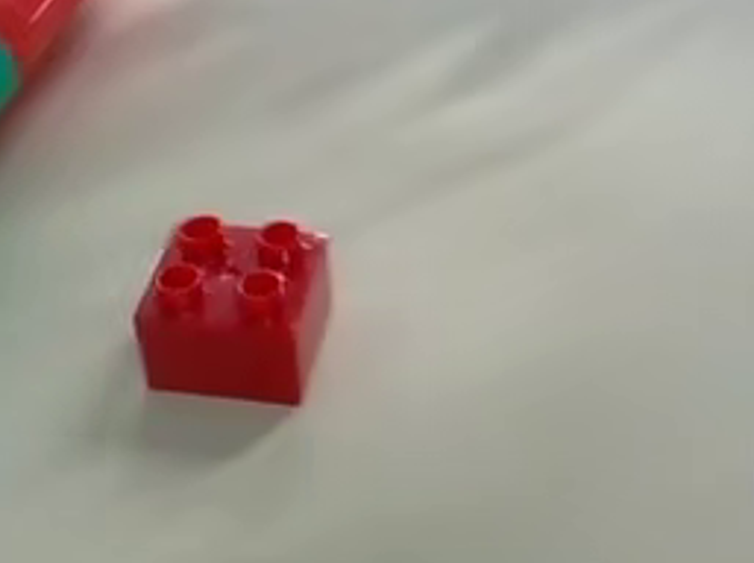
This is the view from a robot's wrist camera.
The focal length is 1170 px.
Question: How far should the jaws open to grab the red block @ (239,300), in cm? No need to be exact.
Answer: 3

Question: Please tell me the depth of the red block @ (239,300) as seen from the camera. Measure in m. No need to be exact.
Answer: 0.21

